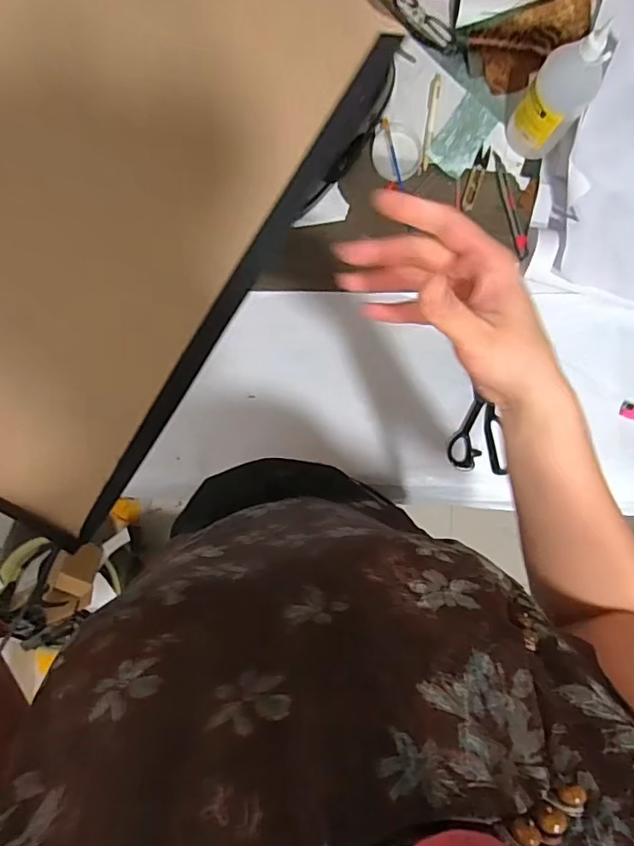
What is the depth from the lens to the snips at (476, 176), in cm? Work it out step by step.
Edge pixels: (486, 147), (462, 211)
Physical size across the line of sight ≈ 10.1 cm
Size in pixels = √((486 − 462)² + (211 − 147)²) = 68 px
Focal length ≈ 530 px
Depth = focal length × physical size ÷ size in pixels = 530 × 10.1 ÷ 68 = 78.7 cm
